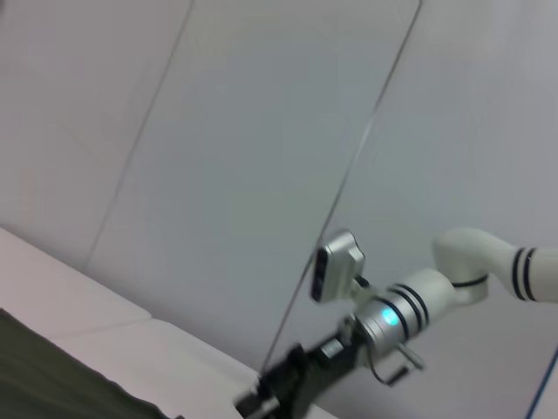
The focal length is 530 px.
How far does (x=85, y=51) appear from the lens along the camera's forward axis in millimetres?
1011

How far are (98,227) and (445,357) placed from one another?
0.626 metres

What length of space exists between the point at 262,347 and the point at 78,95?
58.1 cm

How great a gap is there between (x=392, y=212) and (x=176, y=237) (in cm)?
37.0

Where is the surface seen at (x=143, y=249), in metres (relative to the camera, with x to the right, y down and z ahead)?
(-0.230, 0.065, 0.941)

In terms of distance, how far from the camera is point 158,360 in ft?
2.376

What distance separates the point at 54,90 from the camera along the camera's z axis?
102.4 cm

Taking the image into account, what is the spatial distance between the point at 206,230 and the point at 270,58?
31.1 cm

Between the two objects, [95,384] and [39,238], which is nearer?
[95,384]

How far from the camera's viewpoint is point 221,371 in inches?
30.76

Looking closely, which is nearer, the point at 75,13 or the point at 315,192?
the point at 315,192

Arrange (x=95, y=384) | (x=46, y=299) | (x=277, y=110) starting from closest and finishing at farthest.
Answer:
(x=95, y=384)
(x=46, y=299)
(x=277, y=110)

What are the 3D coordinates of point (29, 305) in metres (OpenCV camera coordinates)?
(-0.325, 0.124, 0.714)

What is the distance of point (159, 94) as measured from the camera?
3.151ft

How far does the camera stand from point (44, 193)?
1011 millimetres

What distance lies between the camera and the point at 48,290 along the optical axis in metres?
0.804

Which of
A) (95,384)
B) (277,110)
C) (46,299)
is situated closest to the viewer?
(95,384)

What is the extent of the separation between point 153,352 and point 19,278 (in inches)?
9.42

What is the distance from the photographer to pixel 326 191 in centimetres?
85.7

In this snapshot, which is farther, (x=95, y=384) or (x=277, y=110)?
(x=277, y=110)

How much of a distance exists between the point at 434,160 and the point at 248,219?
12.29 inches

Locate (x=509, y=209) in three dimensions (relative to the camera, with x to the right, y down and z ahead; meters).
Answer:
(0.342, -0.005, 0.777)

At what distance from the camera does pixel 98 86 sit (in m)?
0.997
